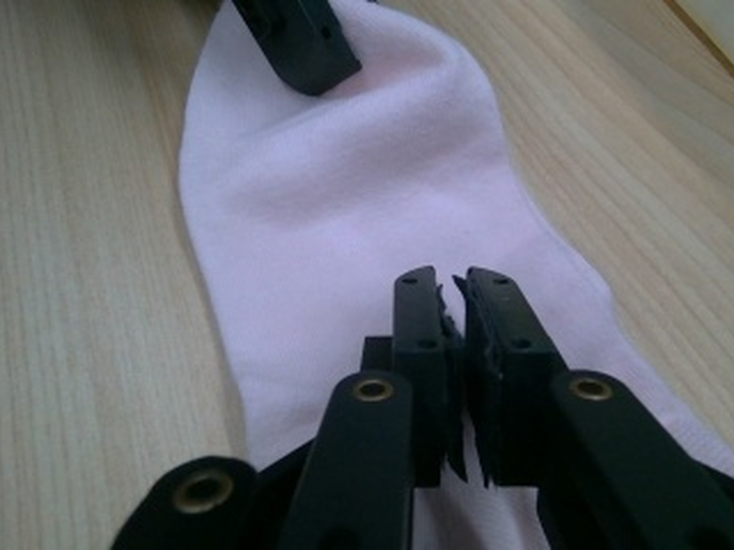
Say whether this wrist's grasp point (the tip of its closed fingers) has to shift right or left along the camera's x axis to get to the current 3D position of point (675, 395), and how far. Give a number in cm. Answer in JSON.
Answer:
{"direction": "right", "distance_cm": 5.0}

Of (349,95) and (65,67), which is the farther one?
(65,67)

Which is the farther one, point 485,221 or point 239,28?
point 239,28

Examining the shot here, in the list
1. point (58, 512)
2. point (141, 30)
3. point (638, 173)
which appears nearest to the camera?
point (58, 512)

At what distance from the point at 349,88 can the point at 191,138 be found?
0.042 meters

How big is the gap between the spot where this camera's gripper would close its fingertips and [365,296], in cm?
2.0

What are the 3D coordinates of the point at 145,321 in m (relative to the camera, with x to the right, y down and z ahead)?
(-0.049, 0.011, 0.116)

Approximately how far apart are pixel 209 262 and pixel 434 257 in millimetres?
48

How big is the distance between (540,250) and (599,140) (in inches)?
2.27

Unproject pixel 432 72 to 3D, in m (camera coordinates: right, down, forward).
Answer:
(0.015, -0.047, 0.115)

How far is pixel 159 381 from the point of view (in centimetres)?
11.0

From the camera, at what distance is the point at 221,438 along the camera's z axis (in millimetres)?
102

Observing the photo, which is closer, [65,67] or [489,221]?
[489,221]

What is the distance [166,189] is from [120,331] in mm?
39

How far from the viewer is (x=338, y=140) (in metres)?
0.114

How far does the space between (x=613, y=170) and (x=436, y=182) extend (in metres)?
0.060

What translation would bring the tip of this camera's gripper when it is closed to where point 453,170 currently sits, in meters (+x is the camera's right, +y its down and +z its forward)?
(0.003, -0.032, 0.008)

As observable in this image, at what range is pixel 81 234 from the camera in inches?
5.01

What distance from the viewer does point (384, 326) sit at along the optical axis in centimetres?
10.1

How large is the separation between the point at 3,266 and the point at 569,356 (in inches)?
5.09

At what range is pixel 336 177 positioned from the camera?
0.373ft

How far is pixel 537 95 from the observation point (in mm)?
155

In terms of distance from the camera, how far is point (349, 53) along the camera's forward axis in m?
0.114

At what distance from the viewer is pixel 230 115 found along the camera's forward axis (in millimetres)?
131

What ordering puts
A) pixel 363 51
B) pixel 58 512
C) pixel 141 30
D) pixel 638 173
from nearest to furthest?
pixel 58 512, pixel 363 51, pixel 638 173, pixel 141 30

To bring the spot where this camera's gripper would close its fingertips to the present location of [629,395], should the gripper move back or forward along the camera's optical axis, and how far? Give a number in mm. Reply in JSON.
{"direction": "back", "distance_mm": 53}

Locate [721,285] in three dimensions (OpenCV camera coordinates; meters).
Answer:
(0.092, 0.003, 0.122)
